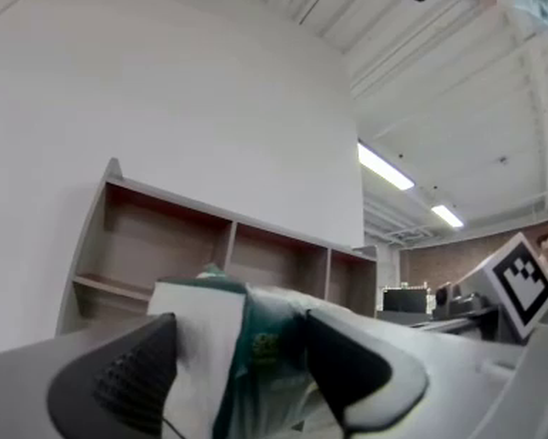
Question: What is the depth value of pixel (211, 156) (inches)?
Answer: about 25.6 in

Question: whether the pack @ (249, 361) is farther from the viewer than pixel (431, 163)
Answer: no

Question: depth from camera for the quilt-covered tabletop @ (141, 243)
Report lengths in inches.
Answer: not found

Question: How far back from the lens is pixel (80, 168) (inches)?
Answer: about 16.7 in

